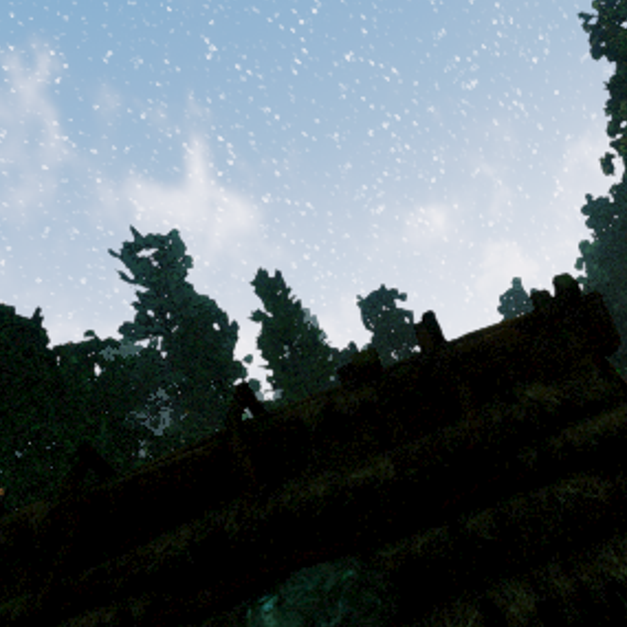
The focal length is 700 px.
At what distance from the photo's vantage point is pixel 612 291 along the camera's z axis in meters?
72.4

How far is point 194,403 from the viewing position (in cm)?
6518

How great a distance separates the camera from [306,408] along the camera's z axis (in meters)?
6.72

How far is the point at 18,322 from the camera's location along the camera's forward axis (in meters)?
50.9

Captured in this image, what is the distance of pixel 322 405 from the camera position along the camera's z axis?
667 cm

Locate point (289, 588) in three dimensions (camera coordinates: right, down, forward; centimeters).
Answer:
(-16, 182, 456)

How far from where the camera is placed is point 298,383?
66.3 metres

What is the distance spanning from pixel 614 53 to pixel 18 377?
210 ft

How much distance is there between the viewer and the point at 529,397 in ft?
17.9

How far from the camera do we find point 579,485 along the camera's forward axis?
4.35 meters

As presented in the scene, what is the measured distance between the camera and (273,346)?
230ft

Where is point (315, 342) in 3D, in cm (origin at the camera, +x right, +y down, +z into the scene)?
(52, 293, 6808)

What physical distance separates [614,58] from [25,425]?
66.0 metres

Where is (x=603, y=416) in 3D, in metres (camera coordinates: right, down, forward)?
(2.12, 0.75, 4.83)
